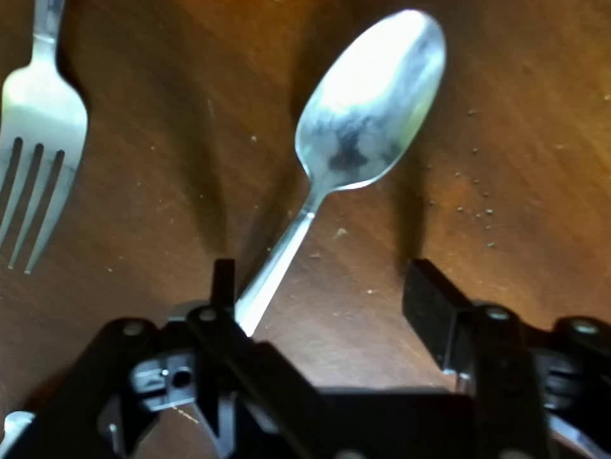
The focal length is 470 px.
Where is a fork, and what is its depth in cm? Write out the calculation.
Location: (42, 104)
Edges: (0, 128), (83, 144)
Size in the image = sqrt((83 - 0)^2 + (144 - 128)^2) = 85 px
True size: about 2.8 cm
Depth = focal length * true size / size in the image = 470 * 2.8 / 85 = 15.5 cm
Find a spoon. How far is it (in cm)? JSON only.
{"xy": [368, 106], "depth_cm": 14.3}
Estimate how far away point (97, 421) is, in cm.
8.5
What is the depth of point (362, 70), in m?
0.139
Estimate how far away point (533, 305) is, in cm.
17.5
